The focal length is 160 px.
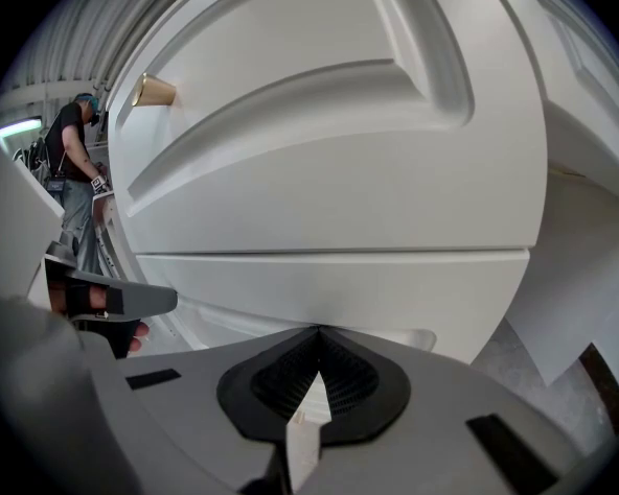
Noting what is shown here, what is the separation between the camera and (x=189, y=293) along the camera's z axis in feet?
0.446

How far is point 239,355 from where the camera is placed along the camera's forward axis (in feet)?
0.209

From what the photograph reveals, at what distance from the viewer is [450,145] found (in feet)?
0.121

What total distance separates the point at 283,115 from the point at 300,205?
1.53 inches

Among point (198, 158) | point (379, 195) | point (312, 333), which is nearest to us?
point (379, 195)

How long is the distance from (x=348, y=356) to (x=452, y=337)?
0.065m

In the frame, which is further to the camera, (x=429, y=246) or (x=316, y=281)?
(x=316, y=281)

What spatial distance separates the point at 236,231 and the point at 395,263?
7.7 cm

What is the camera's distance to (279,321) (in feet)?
0.339

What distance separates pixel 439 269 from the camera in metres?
0.055

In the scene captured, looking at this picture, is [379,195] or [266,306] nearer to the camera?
[379,195]

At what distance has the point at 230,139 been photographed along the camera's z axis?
6.4 cm

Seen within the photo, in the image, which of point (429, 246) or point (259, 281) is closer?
point (429, 246)

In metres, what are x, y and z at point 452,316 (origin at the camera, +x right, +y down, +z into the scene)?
(0.074, 0.037, 0.060)

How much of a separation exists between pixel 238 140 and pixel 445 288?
118mm

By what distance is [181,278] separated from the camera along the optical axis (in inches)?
5.05

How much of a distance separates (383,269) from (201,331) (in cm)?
21.3

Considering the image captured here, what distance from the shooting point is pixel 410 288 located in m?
0.062

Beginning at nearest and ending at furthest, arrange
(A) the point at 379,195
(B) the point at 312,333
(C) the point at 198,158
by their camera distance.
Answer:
(A) the point at 379,195
(C) the point at 198,158
(B) the point at 312,333

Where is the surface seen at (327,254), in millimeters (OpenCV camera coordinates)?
(8, 3, 69)

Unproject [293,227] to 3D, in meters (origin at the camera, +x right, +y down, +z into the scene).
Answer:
(-0.007, -0.009, 0.068)

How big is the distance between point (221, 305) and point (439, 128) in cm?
16.0

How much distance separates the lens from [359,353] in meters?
0.066
